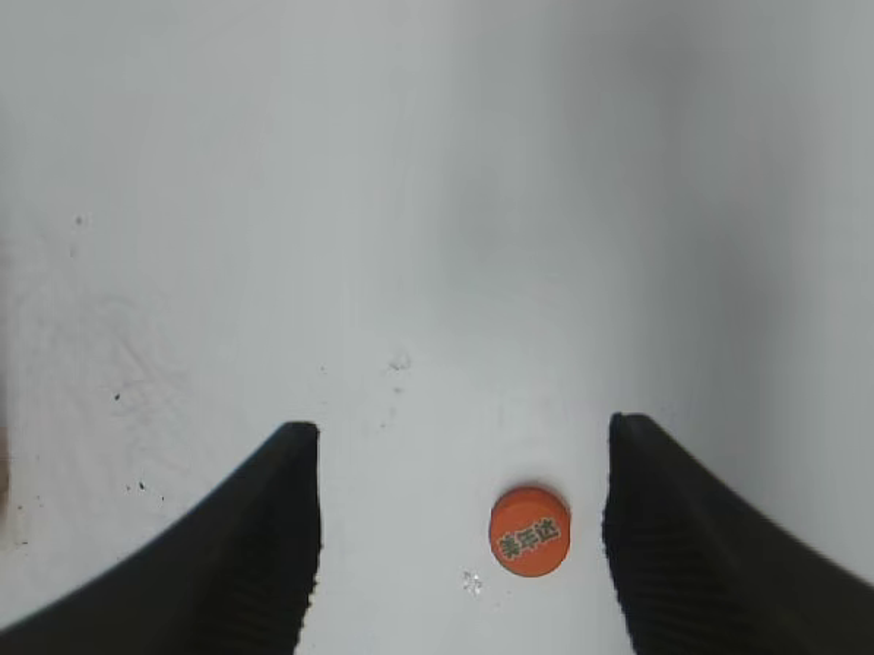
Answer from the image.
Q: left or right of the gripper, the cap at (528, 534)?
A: From what I can see, right.
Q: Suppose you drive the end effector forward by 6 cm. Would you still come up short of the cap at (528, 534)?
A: yes
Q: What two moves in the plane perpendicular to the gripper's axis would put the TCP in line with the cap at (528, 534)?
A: Shift 2.4 cm right and 10.0 cm down.
